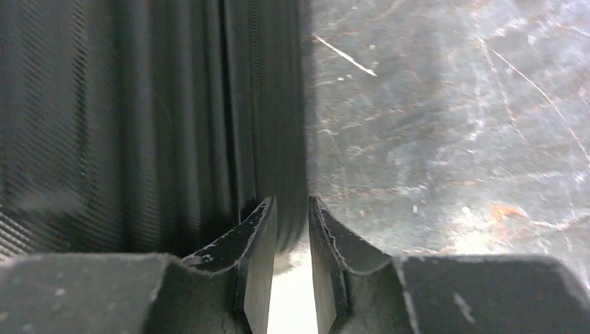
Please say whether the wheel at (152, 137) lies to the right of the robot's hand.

Nope.

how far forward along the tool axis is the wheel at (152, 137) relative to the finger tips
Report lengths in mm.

About 15mm.

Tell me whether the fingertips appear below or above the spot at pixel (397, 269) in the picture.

Above.

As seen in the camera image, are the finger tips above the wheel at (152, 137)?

Nope.

